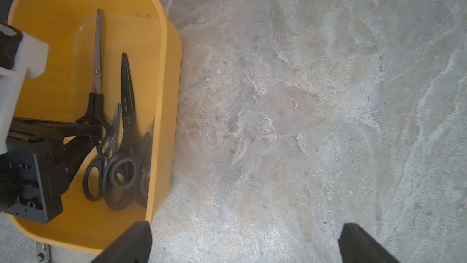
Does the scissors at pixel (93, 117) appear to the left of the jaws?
yes

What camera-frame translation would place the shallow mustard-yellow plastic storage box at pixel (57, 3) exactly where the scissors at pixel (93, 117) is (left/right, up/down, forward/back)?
right 0.7 in; down 4.6 in; forward 1.2 in

